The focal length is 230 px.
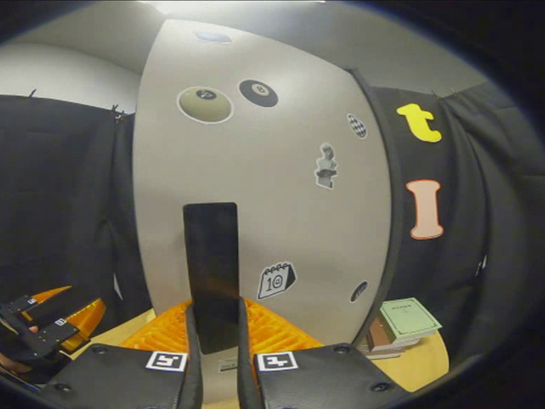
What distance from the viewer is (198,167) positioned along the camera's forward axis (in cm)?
13.4

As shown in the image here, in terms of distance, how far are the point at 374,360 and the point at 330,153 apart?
0.712 m

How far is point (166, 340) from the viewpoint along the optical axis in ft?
0.233

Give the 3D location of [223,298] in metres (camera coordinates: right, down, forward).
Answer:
(-0.025, 0.059, 0.113)

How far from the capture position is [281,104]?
0.179 metres

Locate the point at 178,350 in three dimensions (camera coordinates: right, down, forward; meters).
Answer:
(-0.033, 0.065, 0.065)

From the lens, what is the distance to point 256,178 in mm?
159

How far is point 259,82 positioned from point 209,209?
14.1 cm

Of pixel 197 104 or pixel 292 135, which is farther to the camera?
pixel 292 135

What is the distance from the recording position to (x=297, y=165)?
18.2cm

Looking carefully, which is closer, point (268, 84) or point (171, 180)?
point (171, 180)

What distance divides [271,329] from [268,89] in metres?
0.197

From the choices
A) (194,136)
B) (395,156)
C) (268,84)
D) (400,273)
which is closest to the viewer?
(194,136)

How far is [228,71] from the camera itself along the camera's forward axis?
15.4cm

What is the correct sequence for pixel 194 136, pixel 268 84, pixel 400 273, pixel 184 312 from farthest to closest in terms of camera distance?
pixel 400 273
pixel 268 84
pixel 194 136
pixel 184 312

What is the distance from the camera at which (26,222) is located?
453 mm

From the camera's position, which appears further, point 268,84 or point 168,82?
point 268,84

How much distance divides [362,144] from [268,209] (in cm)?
18.0

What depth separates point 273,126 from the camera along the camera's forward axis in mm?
171

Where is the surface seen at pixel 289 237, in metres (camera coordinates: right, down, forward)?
(0.014, 0.029, 0.175)

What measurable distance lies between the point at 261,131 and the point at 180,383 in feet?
0.568

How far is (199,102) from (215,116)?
16mm

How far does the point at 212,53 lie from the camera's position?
0.149 m
